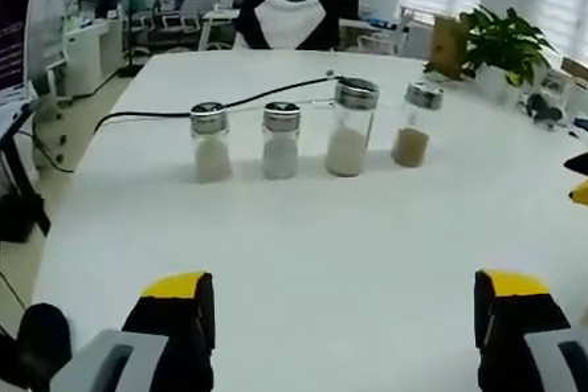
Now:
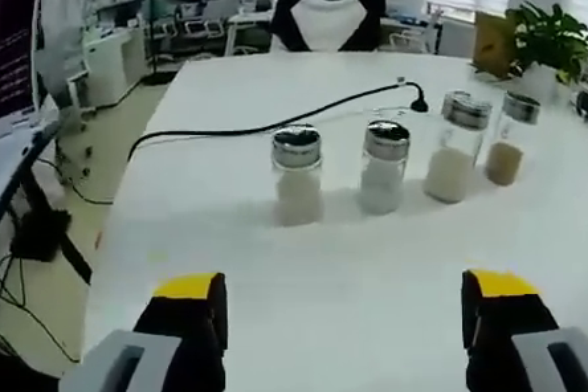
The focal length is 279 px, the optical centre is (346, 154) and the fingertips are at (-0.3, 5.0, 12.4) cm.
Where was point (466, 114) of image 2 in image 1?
[356, 97]
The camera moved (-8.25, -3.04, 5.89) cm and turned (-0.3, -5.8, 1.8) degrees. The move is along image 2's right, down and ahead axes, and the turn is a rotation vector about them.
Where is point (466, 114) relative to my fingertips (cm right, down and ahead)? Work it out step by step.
Match in image 1: (356, 97)
Lens distortion: too large to triangulate
Estimated depth ≈ 26.3 cm
Right of the camera ≈ 12.2 cm
Down from the camera ≈ -4.0 cm
Offset = (right, down, depth) - fingertips = (12.2, -4.0, 26.3) - (-0.3, 5.0, 12.4) = (12.5, -9.0, 13.9) cm
Is that point where the fingertips would close? no
